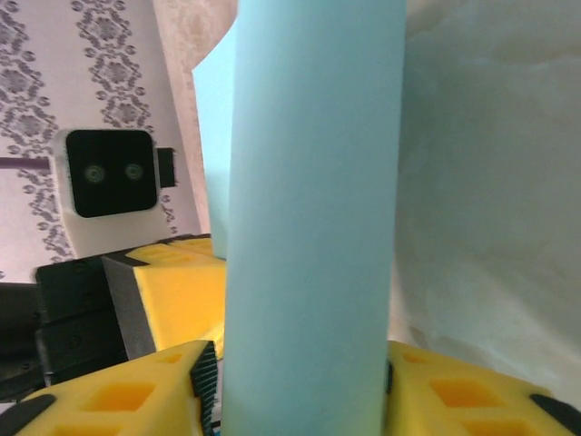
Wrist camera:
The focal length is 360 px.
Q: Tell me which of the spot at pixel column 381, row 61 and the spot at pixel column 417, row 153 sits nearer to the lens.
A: spot at pixel column 381, row 61
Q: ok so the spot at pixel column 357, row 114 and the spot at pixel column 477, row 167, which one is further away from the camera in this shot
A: spot at pixel column 477, row 167
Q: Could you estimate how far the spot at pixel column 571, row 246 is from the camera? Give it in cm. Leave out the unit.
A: 8.3
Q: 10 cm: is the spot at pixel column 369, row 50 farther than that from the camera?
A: No.
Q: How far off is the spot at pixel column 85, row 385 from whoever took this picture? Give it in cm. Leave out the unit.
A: 6.8
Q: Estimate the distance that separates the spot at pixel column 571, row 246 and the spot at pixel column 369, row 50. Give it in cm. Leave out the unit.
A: 6.6
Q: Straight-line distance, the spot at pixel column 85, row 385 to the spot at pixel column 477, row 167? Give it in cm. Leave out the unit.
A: 10.8
